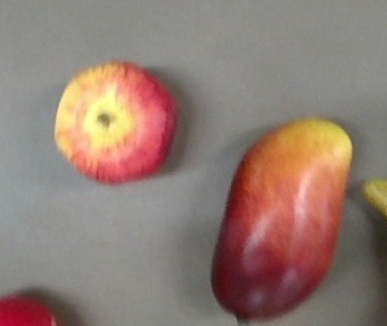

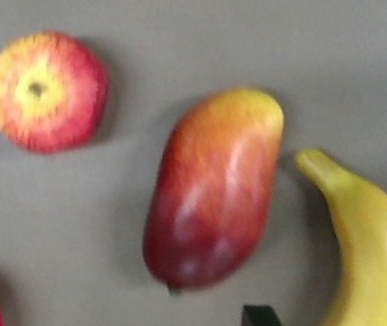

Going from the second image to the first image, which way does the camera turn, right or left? left
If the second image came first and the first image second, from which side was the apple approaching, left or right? left
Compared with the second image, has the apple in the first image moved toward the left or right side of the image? right
